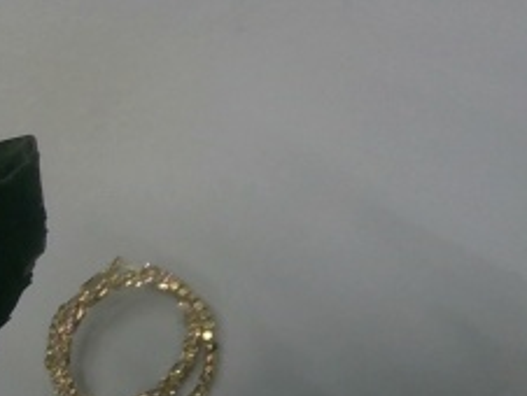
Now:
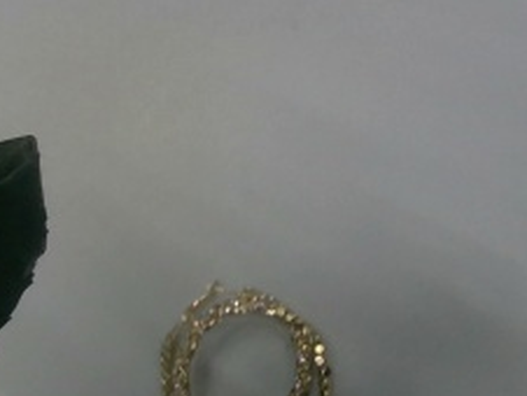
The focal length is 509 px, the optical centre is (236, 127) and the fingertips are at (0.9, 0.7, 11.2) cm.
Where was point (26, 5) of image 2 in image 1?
out of view
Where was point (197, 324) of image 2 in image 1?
[87, 293]
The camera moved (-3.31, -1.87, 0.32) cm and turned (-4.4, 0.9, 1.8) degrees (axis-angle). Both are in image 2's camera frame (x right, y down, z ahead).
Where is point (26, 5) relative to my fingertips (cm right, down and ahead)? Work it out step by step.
Match in image 1: out of view, so can't triangulate
Depth by eye ≈ 27.4 cm
Right of the camera = (x - centre x) * depth / focal length = (26 - 236) * 27.4 / 509 = -11.3 cm
Down from the camera = (y - centre y) * depth / focal length = (5 - 127) * 27.4 / 509 = -6.6 cm
From the fingertips = (right, down, depth) - fingertips = (-11.3, -6.6, 27.4) - (0.9, 0.7, 11.2) = (-12.2, -7.3, 16.2) cm
Would the fingertips close on that exact spot? no
